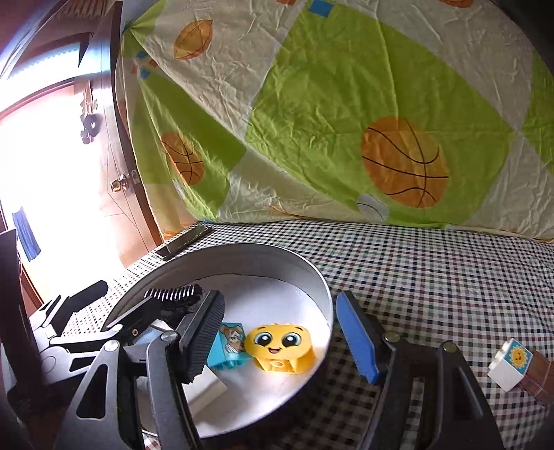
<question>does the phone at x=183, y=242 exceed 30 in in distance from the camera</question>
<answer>no</answer>
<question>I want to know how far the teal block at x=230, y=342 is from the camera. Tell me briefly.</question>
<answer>Around 6.8 in.</answer>
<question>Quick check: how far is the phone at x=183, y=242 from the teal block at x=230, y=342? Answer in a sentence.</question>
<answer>I'd say 15.3 in.</answer>
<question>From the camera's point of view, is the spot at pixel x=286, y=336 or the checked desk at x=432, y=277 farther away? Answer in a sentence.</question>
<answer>It would be the checked desk at x=432, y=277.</answer>
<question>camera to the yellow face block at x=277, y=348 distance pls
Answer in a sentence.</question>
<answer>I'd say 6.6 in.</answer>
